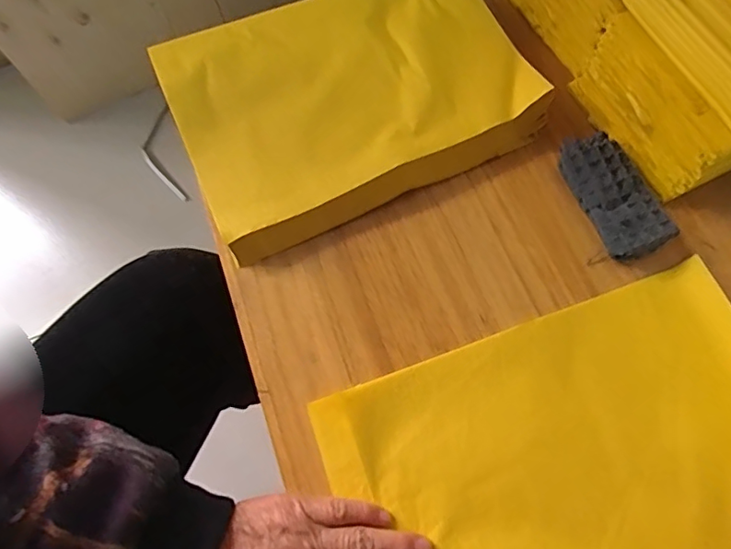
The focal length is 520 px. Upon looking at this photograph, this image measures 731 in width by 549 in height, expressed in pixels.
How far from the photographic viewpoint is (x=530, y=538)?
33.9cm

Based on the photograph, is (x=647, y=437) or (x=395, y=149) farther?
(x=395, y=149)

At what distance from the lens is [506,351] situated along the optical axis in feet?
1.25

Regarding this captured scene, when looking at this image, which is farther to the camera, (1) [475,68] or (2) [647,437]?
(1) [475,68]

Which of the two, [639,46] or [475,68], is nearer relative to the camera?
[639,46]

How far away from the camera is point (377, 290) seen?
410 millimetres

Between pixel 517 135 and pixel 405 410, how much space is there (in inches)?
9.76

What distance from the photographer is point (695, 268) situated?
382 millimetres

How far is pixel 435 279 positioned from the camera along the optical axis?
1.345ft

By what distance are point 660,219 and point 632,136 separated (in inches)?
3.27

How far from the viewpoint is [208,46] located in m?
0.47

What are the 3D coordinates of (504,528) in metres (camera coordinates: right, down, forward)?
(0.092, 0.165, 0.344)

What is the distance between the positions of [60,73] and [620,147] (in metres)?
0.97

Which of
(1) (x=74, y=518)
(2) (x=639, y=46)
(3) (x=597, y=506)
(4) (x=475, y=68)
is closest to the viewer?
(1) (x=74, y=518)

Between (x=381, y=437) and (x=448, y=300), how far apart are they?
0.366 ft

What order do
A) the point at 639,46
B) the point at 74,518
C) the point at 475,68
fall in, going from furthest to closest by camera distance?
the point at 475,68 > the point at 639,46 > the point at 74,518

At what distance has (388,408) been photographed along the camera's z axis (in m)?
0.38

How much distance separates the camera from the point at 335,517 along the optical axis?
13.44 inches

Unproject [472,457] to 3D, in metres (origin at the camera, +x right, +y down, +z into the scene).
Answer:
(0.075, 0.125, 0.361)

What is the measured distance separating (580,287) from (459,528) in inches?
7.73

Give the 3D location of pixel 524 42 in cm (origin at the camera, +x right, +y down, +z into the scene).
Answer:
(16.5, -24.0, 51.8)

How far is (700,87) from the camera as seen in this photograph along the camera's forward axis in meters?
0.35

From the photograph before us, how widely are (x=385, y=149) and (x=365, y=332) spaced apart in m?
0.15
